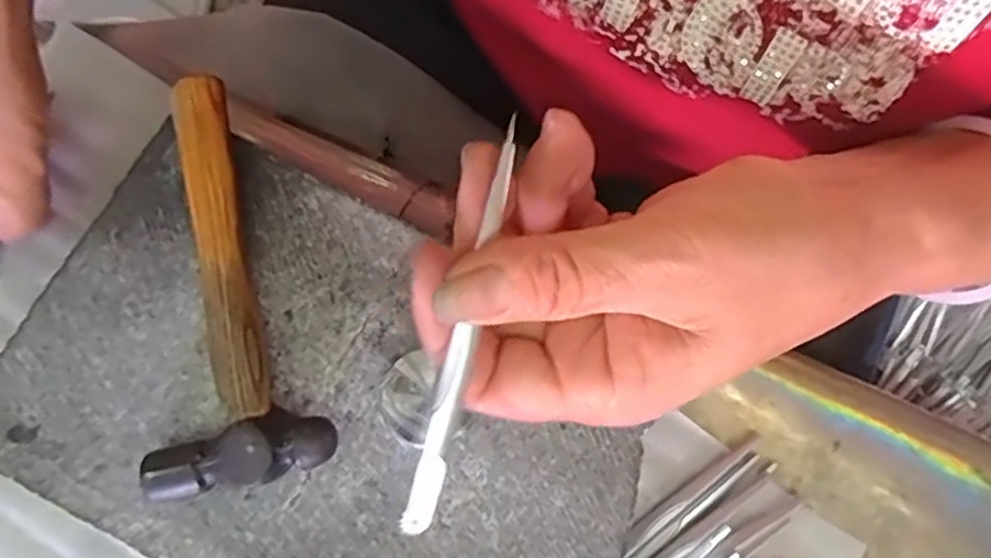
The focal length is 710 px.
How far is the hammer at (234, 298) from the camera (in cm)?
26.0
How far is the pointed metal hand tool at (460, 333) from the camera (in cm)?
18.5
